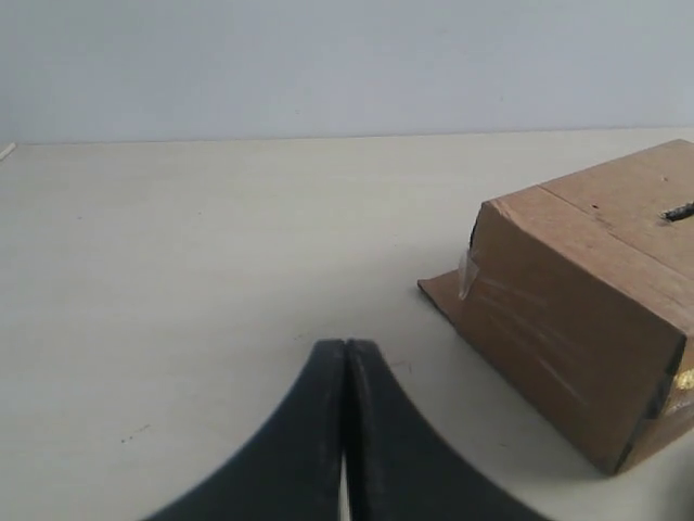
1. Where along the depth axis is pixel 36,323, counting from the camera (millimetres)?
approx. 397 millimetres
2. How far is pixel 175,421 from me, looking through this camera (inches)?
approx. 12.7 inches
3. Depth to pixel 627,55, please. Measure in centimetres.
approx. 63.3 centimetres
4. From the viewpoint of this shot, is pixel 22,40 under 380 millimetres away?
no
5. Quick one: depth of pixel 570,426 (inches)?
approx. 11.9 inches
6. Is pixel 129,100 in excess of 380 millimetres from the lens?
yes
